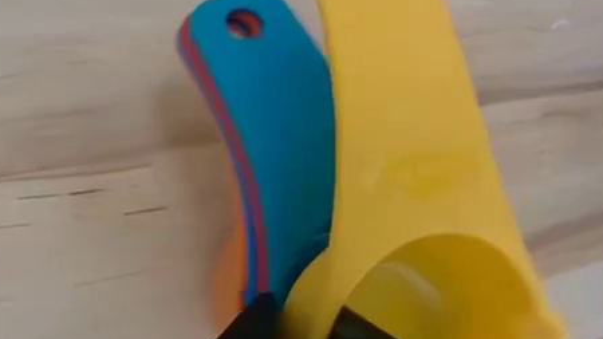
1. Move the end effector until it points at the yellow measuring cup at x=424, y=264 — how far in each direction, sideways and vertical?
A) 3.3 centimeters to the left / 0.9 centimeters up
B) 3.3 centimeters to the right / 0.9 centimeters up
B
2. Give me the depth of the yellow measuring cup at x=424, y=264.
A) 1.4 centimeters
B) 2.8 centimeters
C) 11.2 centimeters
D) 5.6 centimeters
C
